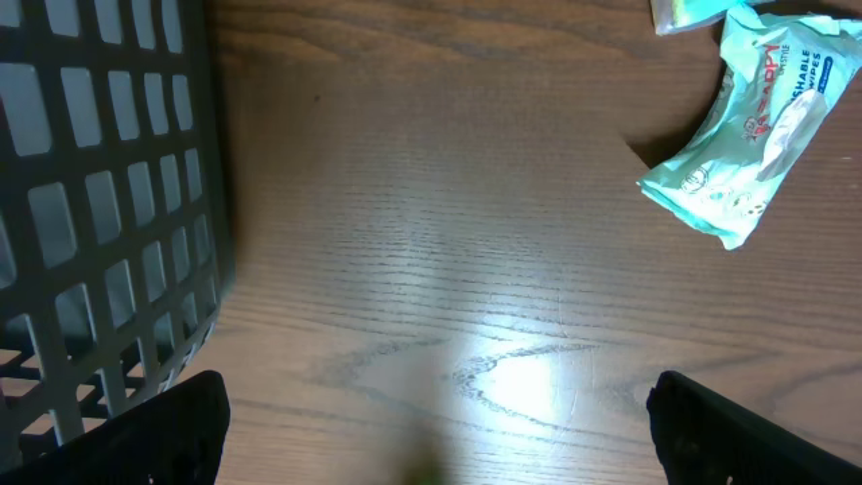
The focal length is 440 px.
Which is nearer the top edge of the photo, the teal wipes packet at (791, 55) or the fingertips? the teal wipes packet at (791, 55)
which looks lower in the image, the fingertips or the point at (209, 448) the point at (209, 448)
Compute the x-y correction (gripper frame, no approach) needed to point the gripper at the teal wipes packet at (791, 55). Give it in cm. right 16.3 / up 6.2
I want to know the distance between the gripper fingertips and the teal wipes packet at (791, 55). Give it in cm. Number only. 22.6
